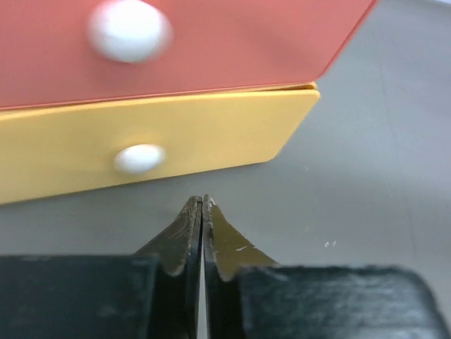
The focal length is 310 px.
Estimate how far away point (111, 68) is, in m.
0.113
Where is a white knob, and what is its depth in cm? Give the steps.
Location: (128, 31)
Edges: (89, 29), (171, 29)
Apparent span = 171 - 89 = 82 px
Actual span ≈ 2.6 cm
Depth = focal length * actual span / apparent span = 310 * 2.6 / 82 = 9.8 cm
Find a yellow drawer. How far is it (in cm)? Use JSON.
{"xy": [21, 155], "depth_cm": 13.7}
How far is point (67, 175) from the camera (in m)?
0.161
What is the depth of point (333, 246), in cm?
19.4
